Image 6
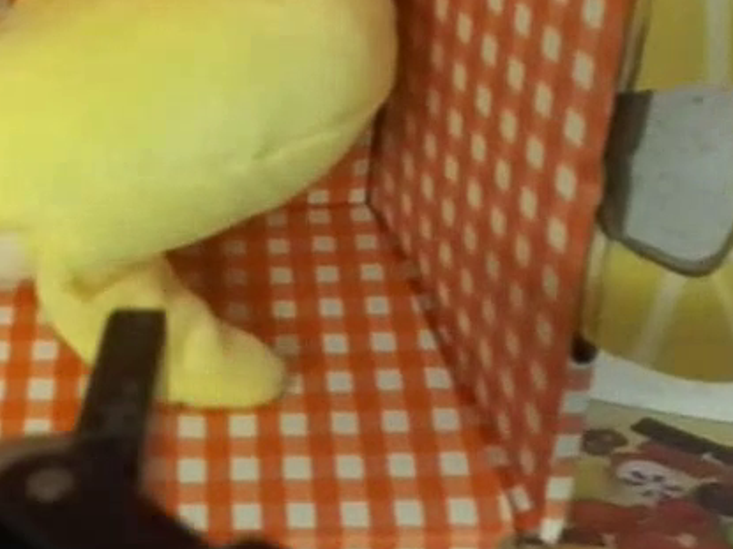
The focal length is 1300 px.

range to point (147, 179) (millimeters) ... 243
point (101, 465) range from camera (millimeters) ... 119
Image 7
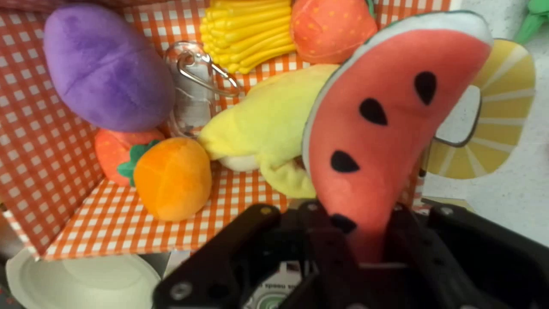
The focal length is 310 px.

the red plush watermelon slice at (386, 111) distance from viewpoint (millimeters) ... 114
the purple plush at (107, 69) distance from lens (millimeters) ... 183
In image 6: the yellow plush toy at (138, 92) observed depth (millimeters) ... 237
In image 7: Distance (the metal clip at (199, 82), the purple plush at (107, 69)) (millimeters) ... 67
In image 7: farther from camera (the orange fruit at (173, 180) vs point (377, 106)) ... orange fruit at (173, 180)
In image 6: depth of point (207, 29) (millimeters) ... 237
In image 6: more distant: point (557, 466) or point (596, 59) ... point (557, 466)
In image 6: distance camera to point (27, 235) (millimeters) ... 254
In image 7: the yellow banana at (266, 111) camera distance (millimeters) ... 212
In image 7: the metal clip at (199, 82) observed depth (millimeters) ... 237
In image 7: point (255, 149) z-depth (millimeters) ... 222
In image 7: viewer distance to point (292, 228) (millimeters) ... 121
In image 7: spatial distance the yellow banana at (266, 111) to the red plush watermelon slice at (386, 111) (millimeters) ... 110
